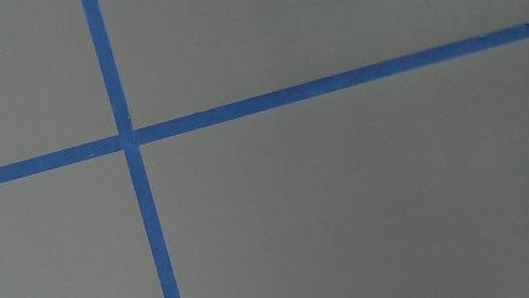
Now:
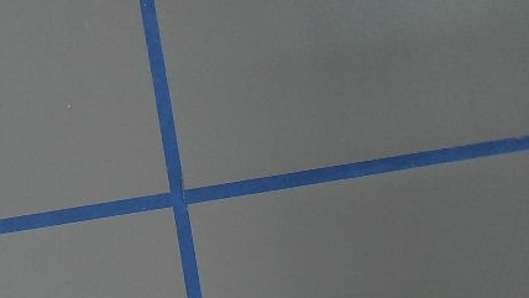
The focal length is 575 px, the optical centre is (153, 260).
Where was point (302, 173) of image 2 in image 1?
[256, 99]
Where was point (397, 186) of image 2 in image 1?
[358, 101]
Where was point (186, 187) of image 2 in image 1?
[134, 127]
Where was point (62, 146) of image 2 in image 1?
out of view
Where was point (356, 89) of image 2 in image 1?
[305, 2]
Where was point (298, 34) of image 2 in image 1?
out of view
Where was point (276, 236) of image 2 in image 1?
[236, 169]
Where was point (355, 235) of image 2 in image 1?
[319, 159]
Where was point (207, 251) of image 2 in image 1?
[164, 193]
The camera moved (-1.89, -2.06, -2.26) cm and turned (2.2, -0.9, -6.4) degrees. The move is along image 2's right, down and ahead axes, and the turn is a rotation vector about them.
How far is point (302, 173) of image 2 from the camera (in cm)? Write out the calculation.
In image 1: (256, 99)
Lens distortion: small
Corrected for the turn = (256, 99) rotated by (-2.2, 0.9, 6.4) degrees = (280, 135)
Shift in y = 135 − 173 = -38 px
Pixels from centre = 135 − 260 = -125 px
Depth = (focal length × move down − pixels from centre × move ahead) ÷ shift = (575 × (-2.06) − (-125) × (-2.26)) ÷ (-38) = (-1184.5 − 282.5) ÷ (-38) = -1467 ÷ (-38) = 38.6 cm
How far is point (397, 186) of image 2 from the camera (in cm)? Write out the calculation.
In image 1: (358, 101)
Lens distortion: small
Corrected for the turn = (358, 101) rotated by (-2.2, 0.9, 6.4) degrees = (382, 148)
Shift in y = 148 − 186 = -38 px
Pixels from centre = 148 − 260 = -112 px
Depth = (focal length × move down − pixels from centre × move ahead) ÷ shift = (575 × (-2.06) − (-112) × (-2.26)) ÷ (-38) = (-1184.5 − 253.12) ÷ (-38) = -1437.62 ÷ (-38) = 37.8 cm
